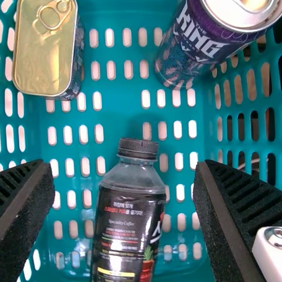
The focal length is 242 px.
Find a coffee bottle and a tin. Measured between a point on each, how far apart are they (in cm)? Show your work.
Coffee bottle: pixel (125, 232), depth ≈ 21.3 cm
Tin: pixel (44, 59), depth ≈ 22.3 cm
Gap in the image plane ≈ 17.5 cm
Depth gap = 22.3 - 21.3 = 1.0 cm
Distance = √(gap in the image plane² + depth gap²) = √(17.5² + 1.0²) = 17.5 cm
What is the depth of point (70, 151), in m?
0.28
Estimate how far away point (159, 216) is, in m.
0.22
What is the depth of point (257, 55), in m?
0.18
